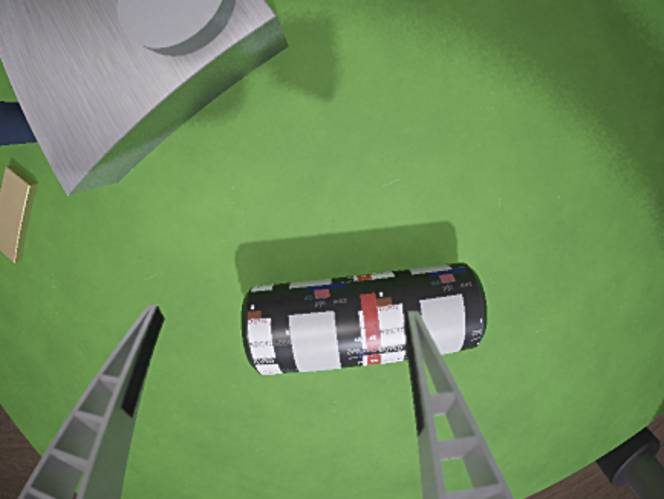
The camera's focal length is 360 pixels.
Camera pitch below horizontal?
73 degrees
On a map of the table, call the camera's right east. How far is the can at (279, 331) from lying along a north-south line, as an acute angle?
87 degrees
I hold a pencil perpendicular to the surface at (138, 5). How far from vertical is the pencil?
0 degrees
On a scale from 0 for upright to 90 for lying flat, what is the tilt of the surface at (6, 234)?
90 degrees
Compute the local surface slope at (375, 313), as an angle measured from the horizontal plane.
35 degrees
